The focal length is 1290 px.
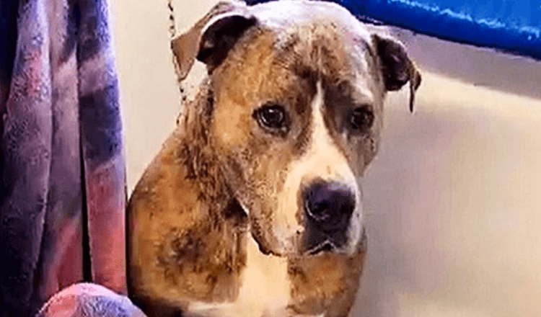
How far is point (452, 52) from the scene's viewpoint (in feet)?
5.72

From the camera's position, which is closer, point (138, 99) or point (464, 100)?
point (464, 100)

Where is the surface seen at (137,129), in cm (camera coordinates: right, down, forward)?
(-22, -5, 209)

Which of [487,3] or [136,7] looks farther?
[136,7]

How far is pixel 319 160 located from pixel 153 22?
0.70 m

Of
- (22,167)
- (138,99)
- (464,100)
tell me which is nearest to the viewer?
(22,167)

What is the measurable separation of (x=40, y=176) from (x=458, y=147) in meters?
0.62

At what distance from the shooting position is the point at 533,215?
1.76m

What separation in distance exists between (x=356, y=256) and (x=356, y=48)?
0.27m

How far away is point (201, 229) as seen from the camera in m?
1.56

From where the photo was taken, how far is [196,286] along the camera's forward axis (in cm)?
156

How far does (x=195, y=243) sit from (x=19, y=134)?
261 mm

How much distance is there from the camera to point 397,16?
170 cm

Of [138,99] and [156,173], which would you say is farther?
[138,99]

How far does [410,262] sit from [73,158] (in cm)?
59

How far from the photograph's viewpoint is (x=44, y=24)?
1.43 meters

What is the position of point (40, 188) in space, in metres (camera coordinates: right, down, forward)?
(-0.26, 0.03, 1.44)

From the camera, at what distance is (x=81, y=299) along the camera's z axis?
1.42 metres

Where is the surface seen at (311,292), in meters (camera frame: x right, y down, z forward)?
(0.05, 0.16, 1.57)

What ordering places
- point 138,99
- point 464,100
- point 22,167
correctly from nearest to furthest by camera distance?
point 22,167 < point 464,100 < point 138,99

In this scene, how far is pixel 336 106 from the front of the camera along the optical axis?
56.9 inches

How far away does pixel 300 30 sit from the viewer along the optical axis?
4.82 ft

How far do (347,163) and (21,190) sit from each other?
0.36 metres
